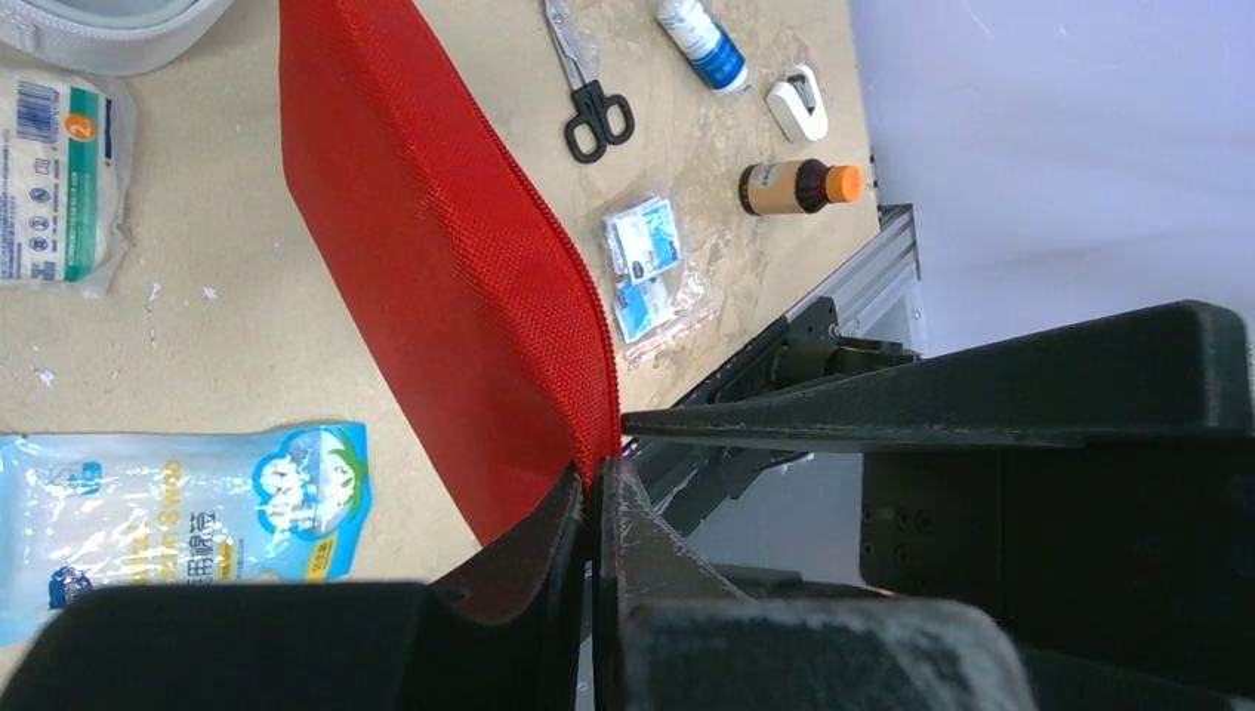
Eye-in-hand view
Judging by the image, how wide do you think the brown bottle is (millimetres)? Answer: 42 mm
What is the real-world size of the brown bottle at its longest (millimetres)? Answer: 106 mm
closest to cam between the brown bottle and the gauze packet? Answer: the gauze packet
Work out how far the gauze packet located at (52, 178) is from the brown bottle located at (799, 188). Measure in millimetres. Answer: 457 mm
